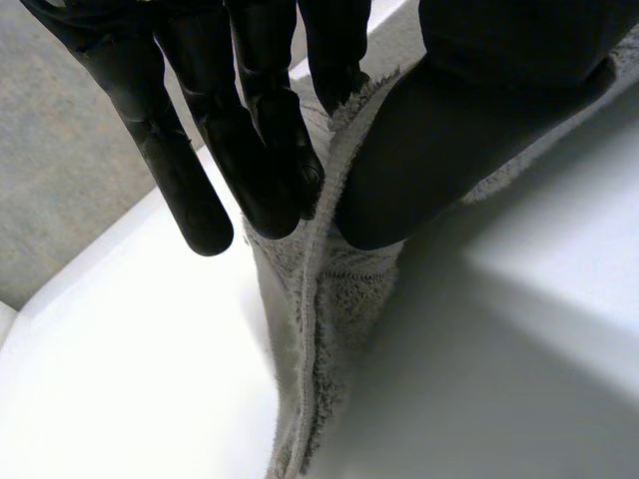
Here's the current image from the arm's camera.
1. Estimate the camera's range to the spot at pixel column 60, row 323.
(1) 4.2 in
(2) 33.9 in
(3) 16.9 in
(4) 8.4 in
3
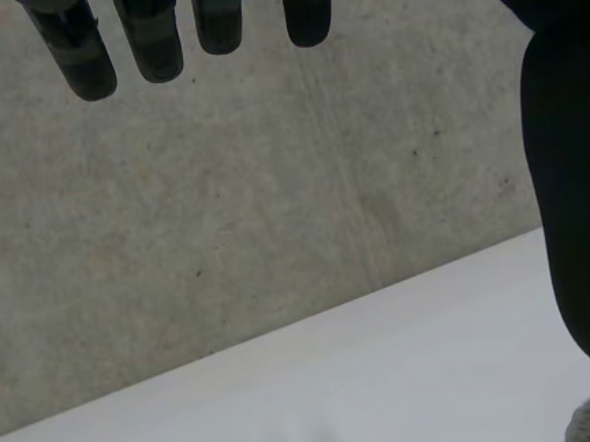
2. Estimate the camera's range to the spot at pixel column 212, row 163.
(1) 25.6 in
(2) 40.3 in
1
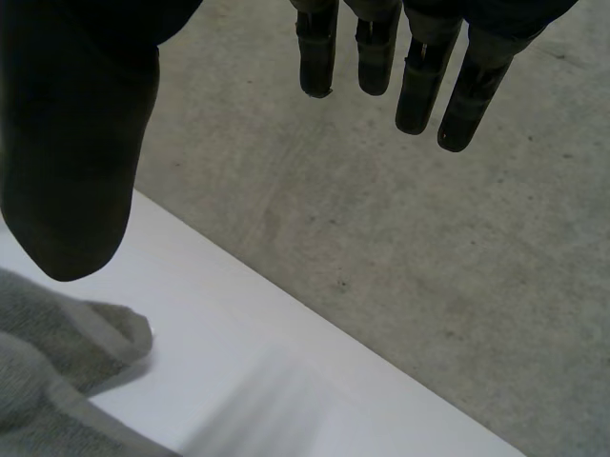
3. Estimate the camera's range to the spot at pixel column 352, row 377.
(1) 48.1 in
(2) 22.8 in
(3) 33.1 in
2
